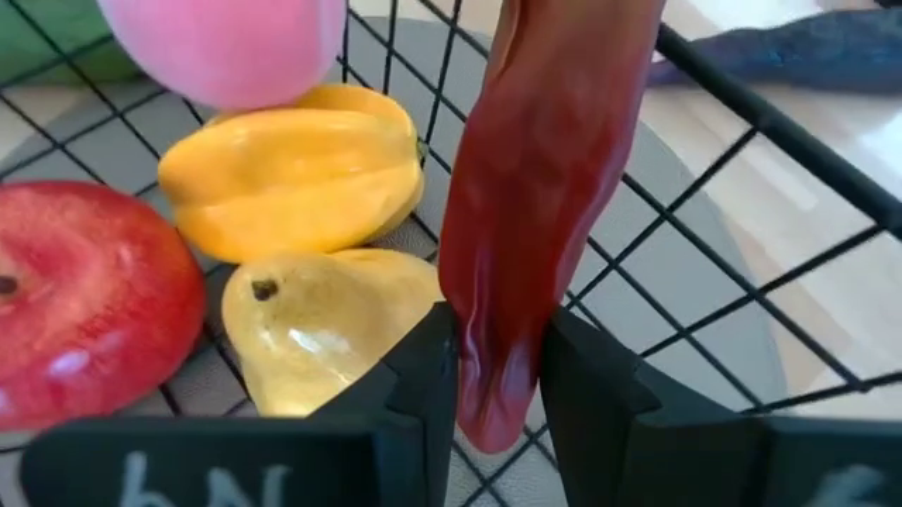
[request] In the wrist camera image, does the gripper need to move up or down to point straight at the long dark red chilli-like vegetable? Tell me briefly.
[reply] Head up to aim at the long dark red chilli-like vegetable.
